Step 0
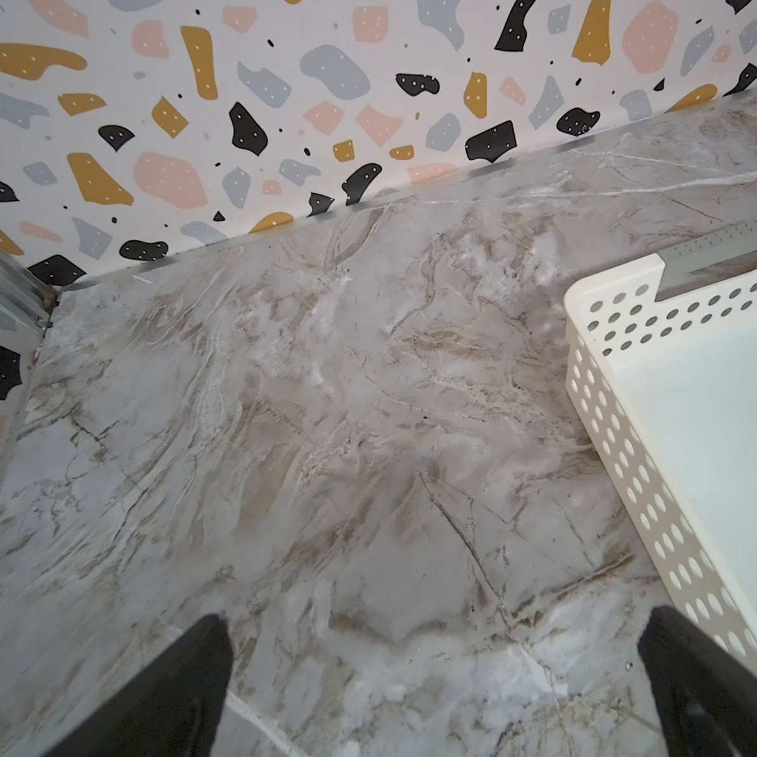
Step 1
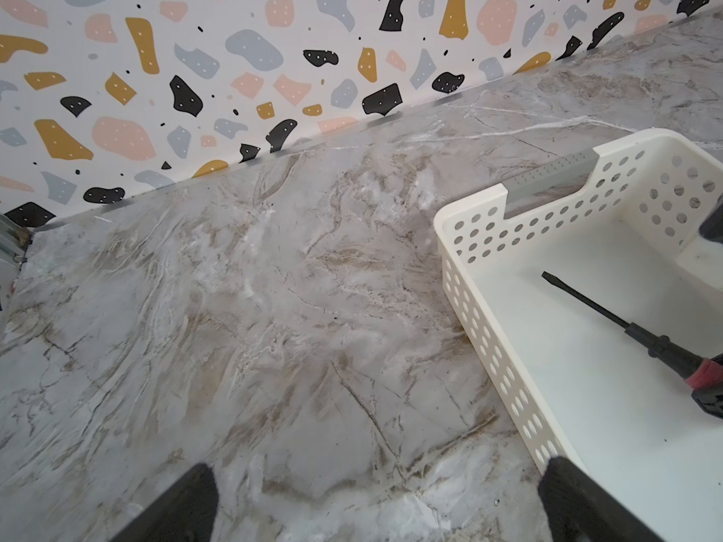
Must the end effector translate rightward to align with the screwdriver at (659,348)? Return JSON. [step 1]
{"value": true}
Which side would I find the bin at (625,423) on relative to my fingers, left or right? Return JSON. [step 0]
{"value": "right"}
